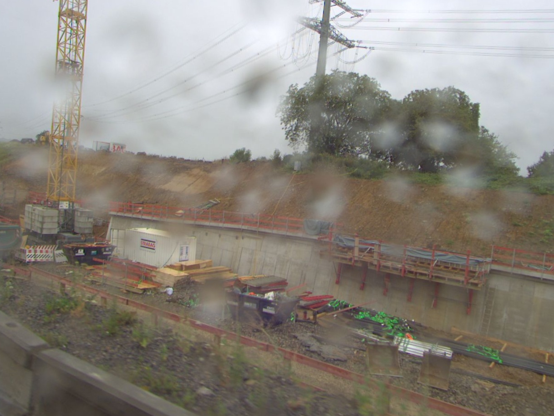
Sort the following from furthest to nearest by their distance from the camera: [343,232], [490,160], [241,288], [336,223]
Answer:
[490,160] > [343,232] > [336,223] > [241,288]

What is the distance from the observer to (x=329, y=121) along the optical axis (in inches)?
2582

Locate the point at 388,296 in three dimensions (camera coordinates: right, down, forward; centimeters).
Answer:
(785, 601, 3181)

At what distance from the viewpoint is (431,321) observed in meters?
29.9

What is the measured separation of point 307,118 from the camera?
61.3m

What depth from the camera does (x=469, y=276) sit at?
88.2ft

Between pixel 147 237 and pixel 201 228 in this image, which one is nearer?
pixel 147 237

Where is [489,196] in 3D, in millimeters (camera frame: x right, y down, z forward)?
(17863, -943, 37876)

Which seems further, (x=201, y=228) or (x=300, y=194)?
(x=300, y=194)

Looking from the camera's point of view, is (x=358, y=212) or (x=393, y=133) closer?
(x=358, y=212)

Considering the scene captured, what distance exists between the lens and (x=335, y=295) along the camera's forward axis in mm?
33998

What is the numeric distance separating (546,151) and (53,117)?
68.7 m

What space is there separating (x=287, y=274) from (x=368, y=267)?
702 cm

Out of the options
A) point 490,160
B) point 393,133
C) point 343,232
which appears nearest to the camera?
point 343,232

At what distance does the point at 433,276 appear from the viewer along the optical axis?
2829 cm

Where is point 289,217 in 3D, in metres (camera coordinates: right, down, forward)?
(1.02, 0.72, 36.89)

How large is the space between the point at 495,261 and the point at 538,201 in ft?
36.8

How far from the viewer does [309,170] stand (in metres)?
50.9

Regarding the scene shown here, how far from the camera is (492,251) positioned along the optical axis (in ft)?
92.2

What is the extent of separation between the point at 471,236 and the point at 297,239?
13.1 metres

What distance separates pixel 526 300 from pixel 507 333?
2.22 meters

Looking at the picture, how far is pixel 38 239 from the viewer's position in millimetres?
37113

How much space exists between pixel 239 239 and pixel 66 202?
15.0 metres
